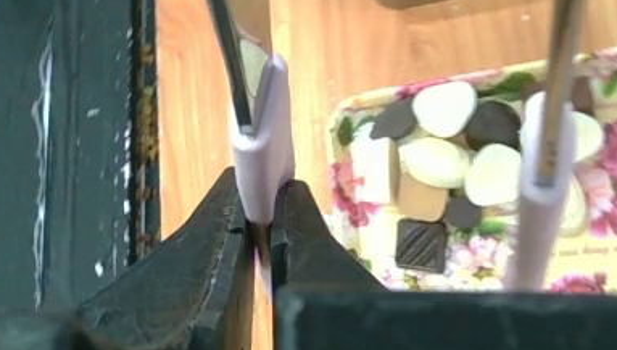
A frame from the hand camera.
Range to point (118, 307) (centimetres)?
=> 8.2 centimetres
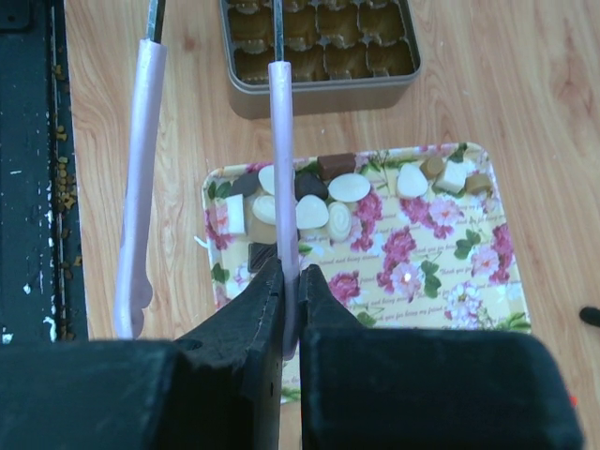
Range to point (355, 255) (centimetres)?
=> 38.7 centimetres
